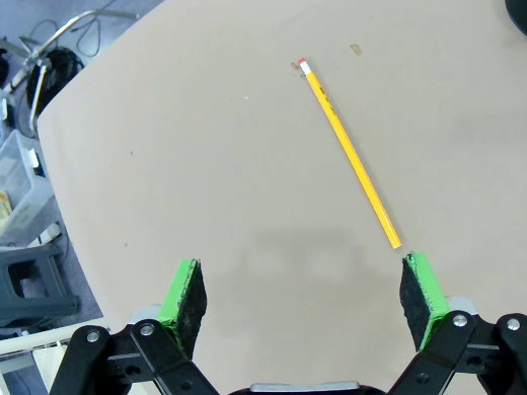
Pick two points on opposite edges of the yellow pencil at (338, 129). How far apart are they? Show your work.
Physical size ≈ 18.5 cm
Edge pixels: (302, 58), (398, 246)
Apparent size = √((398 − 302)² + (246 − 58)²) = 211 px
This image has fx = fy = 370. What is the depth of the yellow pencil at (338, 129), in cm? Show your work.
Distance = focal length × physical size ÷ apparent size = 370 × 18.5 ÷ 211 = 32.4 cm
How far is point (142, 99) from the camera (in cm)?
36.8
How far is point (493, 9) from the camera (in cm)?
29.6
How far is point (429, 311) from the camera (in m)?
0.110
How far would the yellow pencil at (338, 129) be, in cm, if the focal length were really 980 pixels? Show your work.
Distance = focal length × physical size ÷ apparent size = 980 × 18.5 ÷ 211 = 85.9 cm
